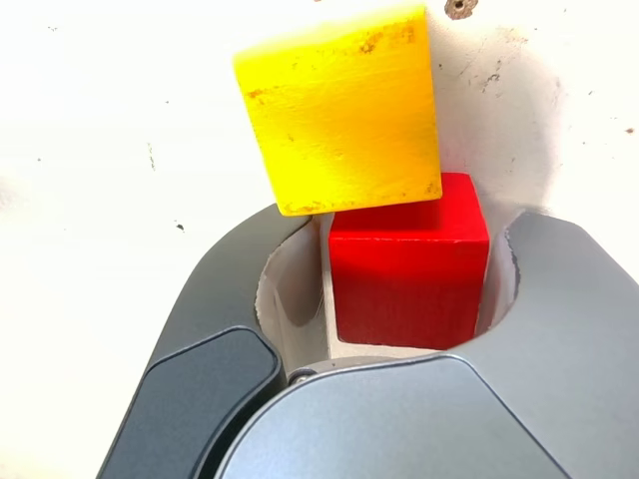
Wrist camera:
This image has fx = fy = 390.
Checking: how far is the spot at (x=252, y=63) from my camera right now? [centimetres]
8.2 cm
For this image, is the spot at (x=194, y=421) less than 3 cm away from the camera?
no
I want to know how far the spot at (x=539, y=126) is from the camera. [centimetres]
11.5 cm
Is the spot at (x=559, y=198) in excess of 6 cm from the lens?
yes
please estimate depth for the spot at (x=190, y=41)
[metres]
0.121 m
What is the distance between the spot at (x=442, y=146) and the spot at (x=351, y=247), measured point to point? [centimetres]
4.9 cm
